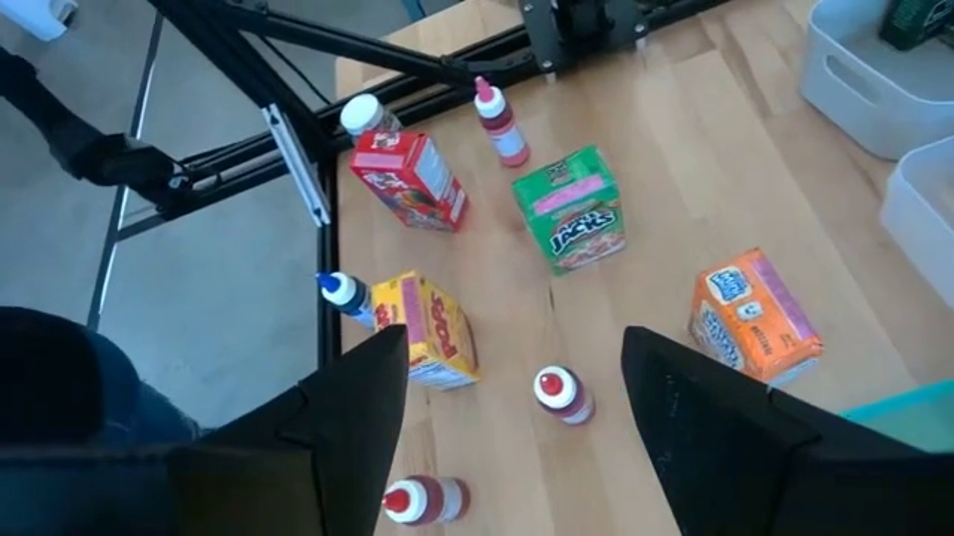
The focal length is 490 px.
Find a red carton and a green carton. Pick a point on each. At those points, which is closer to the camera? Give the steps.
Red carton: pixel (398, 164), depth ≈ 43.5 cm
Green carton: pixel (568, 194), depth ≈ 36.1 cm
Compare the depths: 36.1 < 43.5
Closer: green carton
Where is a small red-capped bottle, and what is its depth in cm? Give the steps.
Location: (564, 396)
Opposite edges: (549, 410), (579, 380)
Apparent size = √((579 − 549)² + (410 − 380)²) = 42 px
Real size ≈ 3.0 cm
Depth = focal length × real size ÷ apparent size = 490 × 3.0 ÷ 42 = 35.0 cm
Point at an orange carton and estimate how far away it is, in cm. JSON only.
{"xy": [753, 332], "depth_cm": 28.0}
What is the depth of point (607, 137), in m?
0.517
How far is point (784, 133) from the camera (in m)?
0.452
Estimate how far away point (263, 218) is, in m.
1.912
